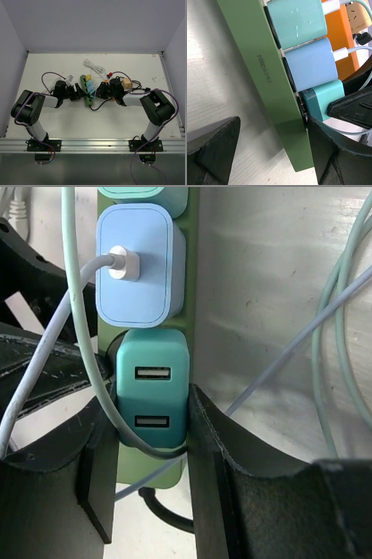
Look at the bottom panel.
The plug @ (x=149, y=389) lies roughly 0.020m from the fingertips.
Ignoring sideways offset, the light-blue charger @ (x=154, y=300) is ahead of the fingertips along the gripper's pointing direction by 0.014m.
